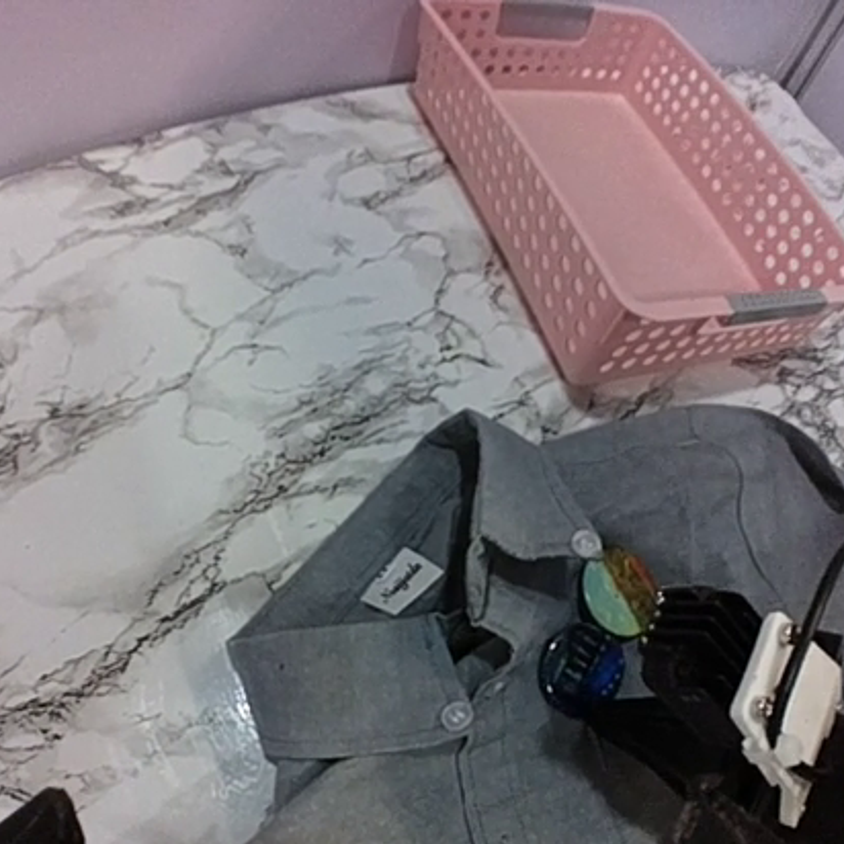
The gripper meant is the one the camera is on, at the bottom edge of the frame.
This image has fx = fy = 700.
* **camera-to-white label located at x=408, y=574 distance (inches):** 12.3
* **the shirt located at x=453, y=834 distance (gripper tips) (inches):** 7.3
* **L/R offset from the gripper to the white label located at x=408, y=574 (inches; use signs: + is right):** 0.5
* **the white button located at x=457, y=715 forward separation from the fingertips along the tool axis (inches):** 4.7
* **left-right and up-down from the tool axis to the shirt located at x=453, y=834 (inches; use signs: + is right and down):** 1.2, 5.8
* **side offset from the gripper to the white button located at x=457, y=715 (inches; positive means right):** 1.1
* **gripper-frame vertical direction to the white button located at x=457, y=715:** down
